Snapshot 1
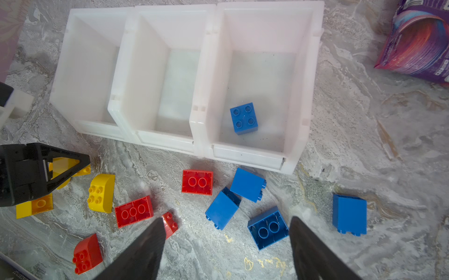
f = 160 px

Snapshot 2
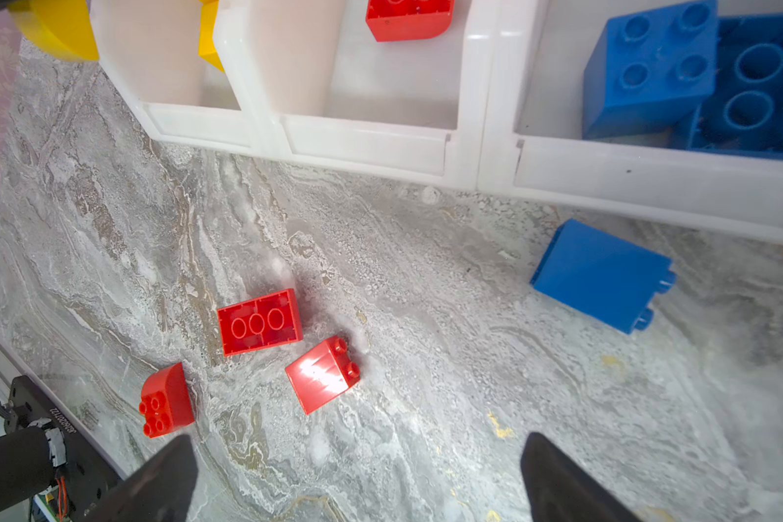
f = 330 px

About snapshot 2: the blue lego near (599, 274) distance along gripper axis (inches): 2.2
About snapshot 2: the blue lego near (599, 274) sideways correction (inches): right: 4.0
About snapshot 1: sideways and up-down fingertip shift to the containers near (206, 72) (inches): left: 0.8, up: 2.6
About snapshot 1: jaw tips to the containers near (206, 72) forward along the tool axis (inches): 5.4
